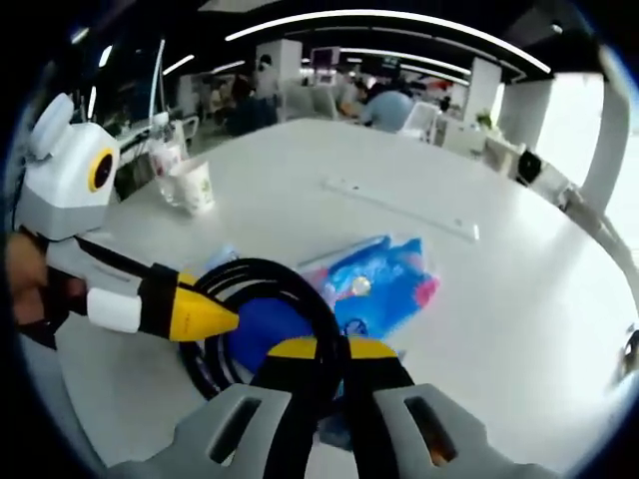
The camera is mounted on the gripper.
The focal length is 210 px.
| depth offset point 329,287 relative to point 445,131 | -206.3 cm |
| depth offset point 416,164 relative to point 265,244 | 25.9 cm |
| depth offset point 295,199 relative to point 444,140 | -197.2 cm |
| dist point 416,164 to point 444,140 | 252.4 cm |
